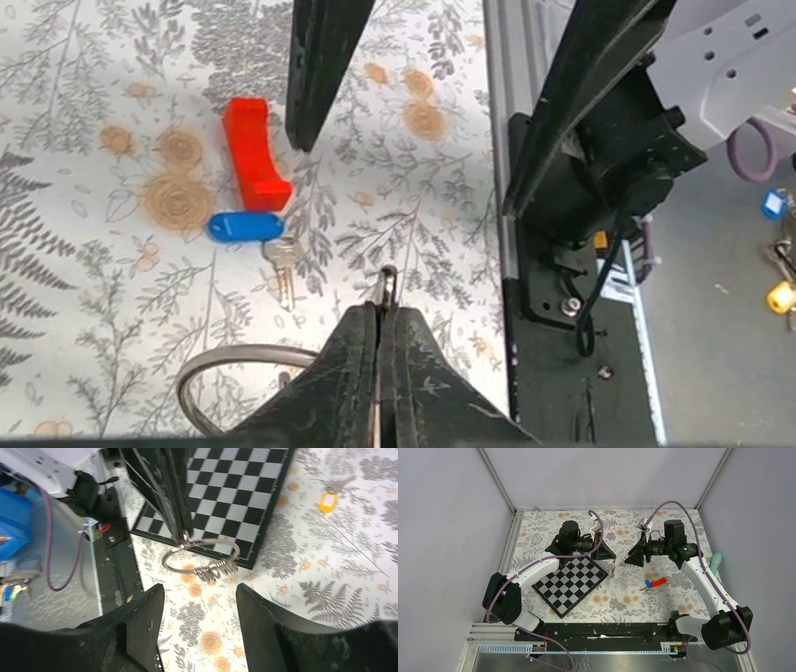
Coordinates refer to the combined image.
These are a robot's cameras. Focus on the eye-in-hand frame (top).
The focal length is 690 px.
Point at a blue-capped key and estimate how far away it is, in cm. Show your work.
Location: (244, 226)
Opposite edges: (209, 226), (283, 226)
Apparent span = 283 − 209 = 74 px
True span ≈ 4.7 cm
Depth = focal length × true span ÷ apparent span = 690 × 4.7 ÷ 74 = 43.8 cm
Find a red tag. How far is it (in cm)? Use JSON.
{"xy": [255, 154], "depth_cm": 45.4}
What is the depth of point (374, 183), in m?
0.505
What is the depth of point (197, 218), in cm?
42.7
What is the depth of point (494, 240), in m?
0.530
